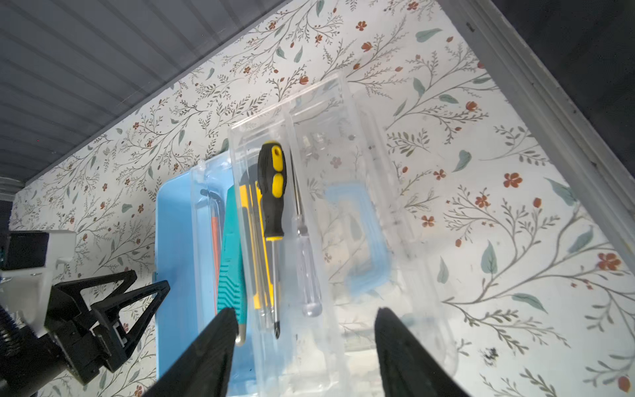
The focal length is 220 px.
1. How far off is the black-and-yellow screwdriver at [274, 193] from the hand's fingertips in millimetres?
~154 millimeters
